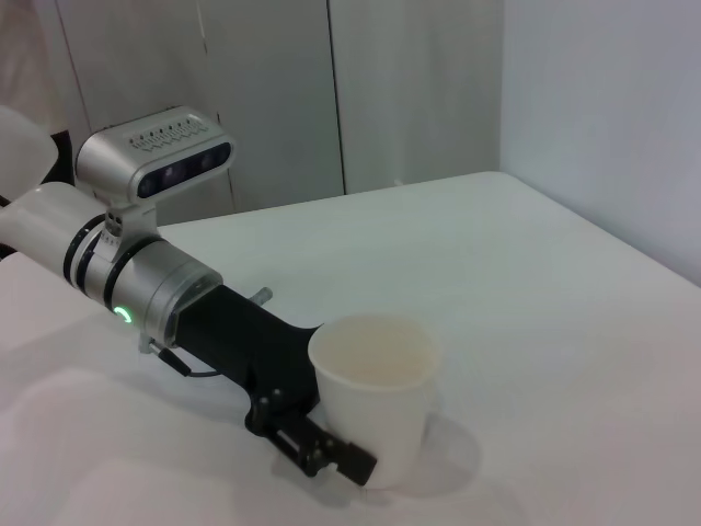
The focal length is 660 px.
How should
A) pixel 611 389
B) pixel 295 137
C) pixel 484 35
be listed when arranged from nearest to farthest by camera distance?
1. pixel 611 389
2. pixel 484 35
3. pixel 295 137

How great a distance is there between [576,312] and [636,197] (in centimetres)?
16.5

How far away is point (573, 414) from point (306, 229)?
369 mm

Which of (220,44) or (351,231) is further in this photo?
(220,44)

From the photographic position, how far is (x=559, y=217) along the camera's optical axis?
0.727m

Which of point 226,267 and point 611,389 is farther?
point 226,267

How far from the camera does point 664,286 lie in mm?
587

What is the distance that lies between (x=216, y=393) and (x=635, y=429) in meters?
0.284

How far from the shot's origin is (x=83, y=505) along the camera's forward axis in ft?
1.281

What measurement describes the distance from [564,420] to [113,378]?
1.063ft

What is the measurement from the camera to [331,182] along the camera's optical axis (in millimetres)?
2017

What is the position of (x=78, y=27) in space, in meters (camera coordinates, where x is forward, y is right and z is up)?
(1.726, -0.720, 0.610)

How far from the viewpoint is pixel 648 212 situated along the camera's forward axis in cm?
63.6

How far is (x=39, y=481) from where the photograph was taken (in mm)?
408

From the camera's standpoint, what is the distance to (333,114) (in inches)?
75.32

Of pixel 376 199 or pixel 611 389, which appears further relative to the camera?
pixel 376 199

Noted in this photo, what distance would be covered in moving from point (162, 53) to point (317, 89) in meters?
0.420

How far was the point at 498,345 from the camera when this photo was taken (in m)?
0.516

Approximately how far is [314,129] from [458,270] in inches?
54.29

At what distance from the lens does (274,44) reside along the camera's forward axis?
179.8 cm

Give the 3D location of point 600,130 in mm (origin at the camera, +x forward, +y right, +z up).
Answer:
(673, 245, 135)

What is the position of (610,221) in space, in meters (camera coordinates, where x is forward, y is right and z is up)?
(0.691, 0.262, 0.044)

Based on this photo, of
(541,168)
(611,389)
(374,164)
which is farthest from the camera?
(374,164)
